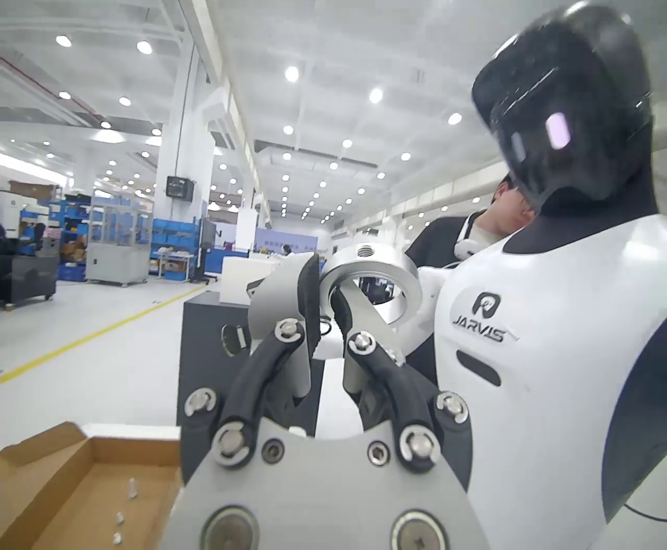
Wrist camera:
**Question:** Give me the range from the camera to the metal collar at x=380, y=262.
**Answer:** Roughly 0.11 m.

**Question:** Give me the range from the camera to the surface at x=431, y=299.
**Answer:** Roughly 0.52 m.

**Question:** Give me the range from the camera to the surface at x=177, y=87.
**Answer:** Roughly 5.53 m.

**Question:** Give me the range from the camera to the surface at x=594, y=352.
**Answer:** Roughly 0.19 m.

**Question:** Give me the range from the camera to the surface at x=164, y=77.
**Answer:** Roughly 5.61 m.

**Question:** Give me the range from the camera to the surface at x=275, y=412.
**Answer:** Roughly 0.08 m.

